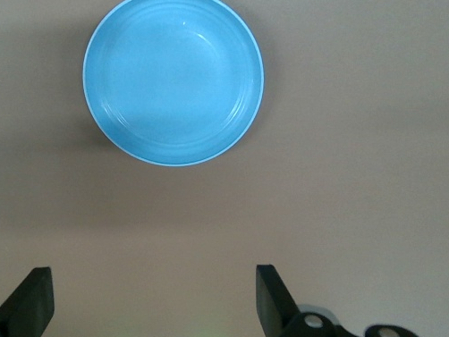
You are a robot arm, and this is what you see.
TCP centering move for the blue plate at x=173, y=76 (mm; use signs: + is right and up): 8, 109
jaw tips to the blue plate at x=173, y=76 forward along the gripper's axis (mm): 243
